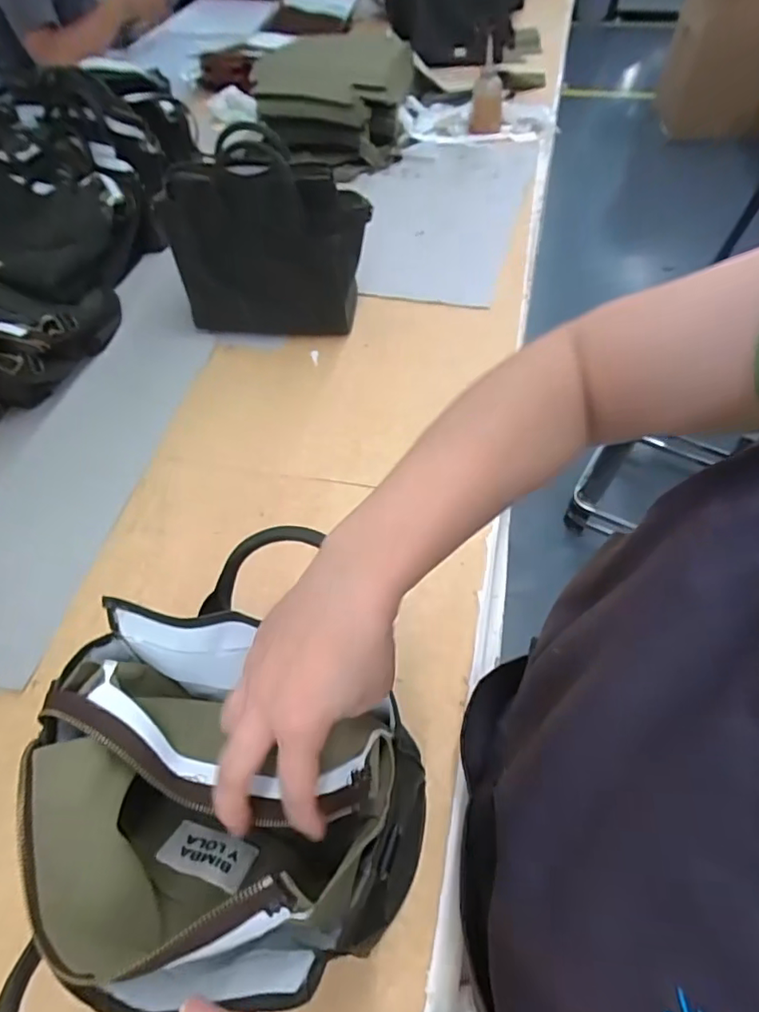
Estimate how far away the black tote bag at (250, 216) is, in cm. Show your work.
Endpoints: (156, 215), (371, 215)
Actual span ≈ 30.2 cm
Span in pixels = 371 − 156 = 215 px
Focal length ≈ 560 px
Depth = focal length × actual span / span in pixels = 560 × 30.2 / 215 = 78.7 cm
